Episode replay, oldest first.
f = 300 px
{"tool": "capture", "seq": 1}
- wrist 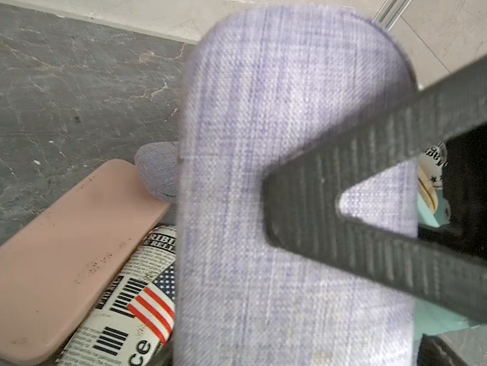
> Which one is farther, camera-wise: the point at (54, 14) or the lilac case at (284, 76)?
the point at (54, 14)
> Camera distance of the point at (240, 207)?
67 millimetres
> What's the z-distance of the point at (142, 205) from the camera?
303 millimetres
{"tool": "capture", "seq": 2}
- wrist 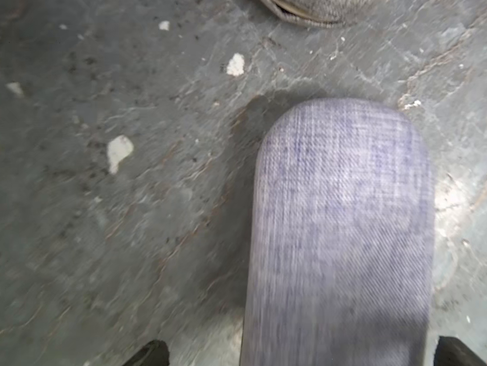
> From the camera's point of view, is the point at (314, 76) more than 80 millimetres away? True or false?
true
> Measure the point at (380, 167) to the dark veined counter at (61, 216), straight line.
115 millimetres
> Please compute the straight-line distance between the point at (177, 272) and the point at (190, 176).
36 millimetres
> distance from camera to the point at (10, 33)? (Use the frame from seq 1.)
406 millimetres
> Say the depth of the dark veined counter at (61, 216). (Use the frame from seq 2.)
126 millimetres
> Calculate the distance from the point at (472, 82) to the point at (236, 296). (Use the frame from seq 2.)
123 millimetres
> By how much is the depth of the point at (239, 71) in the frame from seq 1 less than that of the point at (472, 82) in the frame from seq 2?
38 millimetres
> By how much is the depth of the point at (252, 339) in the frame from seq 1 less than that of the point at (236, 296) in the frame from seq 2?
55 millimetres
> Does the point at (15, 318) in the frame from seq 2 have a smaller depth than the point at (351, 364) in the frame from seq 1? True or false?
false
